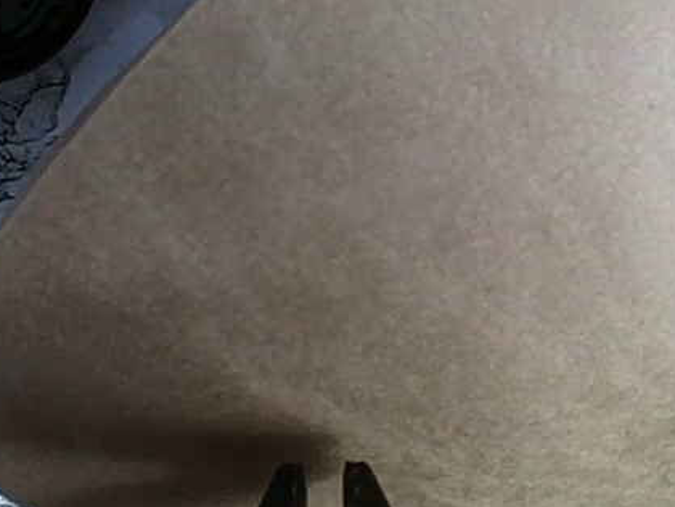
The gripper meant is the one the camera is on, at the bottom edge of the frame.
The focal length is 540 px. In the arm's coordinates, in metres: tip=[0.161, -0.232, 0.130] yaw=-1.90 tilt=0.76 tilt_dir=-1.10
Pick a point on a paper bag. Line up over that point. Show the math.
Paper bag: at (450, 206)
Where the gripper would land: (325, 484)
Error right in the picture ≈ 0.002 m
Error up in the picture ≈ 0.050 m
Picture right, in the arm's axes = (cos(yaw), sin(yaw)) = (cos(-1.90), sin(-1.90)) = (-0.323, -0.946)
Picture up, in the arm's axes = (-sin(yaw), cos(yaw)) = (0.946, -0.323)
Move = error right · picture right + error up · picture up = 0.002 · (-0.323, -0.946) + 0.050 · (0.946, -0.323) = (0.047, -0.018) m
Target = tip + move = (0.161, -0.232) + (0.047, -0.018) = (0.208, -0.250) m
Distance to move = √(0.047² + (-0.018)²) = 0.050 m
Lined up before the move (within 0.02 m)? 0.050 ≥ 0.02, so no
